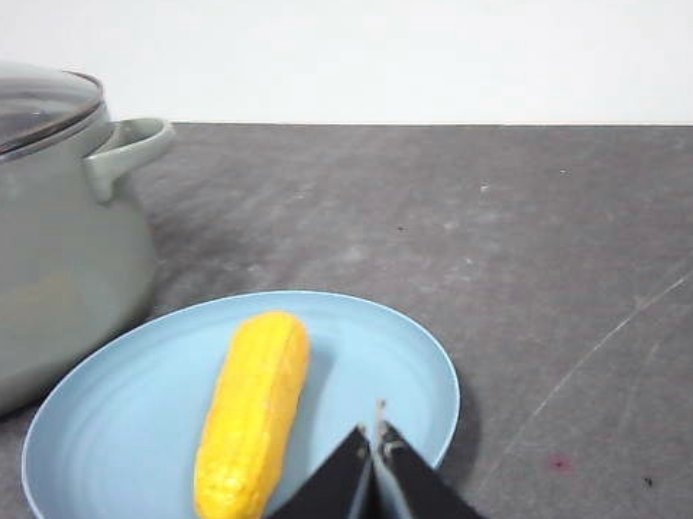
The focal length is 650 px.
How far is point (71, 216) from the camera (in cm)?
32.6
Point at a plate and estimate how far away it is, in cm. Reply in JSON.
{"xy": [113, 435], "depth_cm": 32.0}
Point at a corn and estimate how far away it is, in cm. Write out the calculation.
Location: (258, 388)
Edge pixels: (210, 410), (289, 430)
Span in pixels = √((289 − 210)² + (430 − 410)²) = 81 px
Actual span ≈ 3.5 cm
Depth = focal length × actual span / span in pixels = 650 × 3.5 / 81 = 28.1 cm
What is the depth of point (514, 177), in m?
0.60
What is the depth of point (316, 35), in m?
0.74
